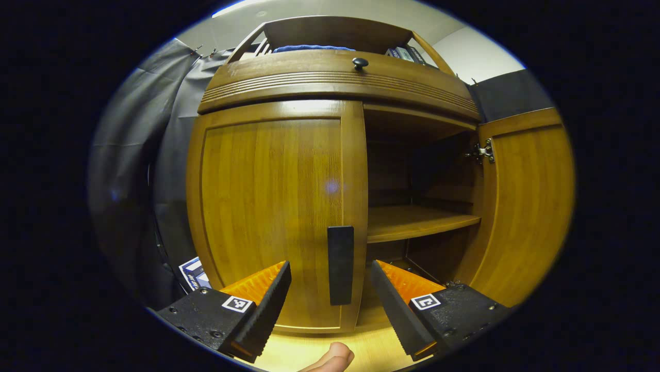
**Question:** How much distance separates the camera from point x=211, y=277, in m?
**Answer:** 0.187

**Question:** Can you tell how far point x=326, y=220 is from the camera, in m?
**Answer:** 0.199

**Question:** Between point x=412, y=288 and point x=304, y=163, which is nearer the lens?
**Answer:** point x=412, y=288

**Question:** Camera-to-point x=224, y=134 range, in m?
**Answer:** 0.183

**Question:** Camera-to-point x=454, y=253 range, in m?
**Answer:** 0.301

